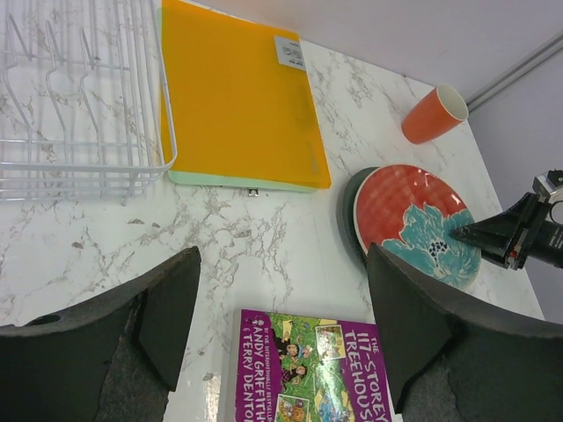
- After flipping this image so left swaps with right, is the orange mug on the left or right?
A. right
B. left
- B
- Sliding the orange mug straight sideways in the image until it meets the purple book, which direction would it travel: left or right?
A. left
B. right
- A
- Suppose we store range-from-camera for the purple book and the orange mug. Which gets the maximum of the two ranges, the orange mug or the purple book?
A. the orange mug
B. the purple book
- A
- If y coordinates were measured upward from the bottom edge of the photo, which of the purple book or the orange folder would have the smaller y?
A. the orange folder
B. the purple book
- B
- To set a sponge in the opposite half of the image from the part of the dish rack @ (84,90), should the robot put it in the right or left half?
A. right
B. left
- A
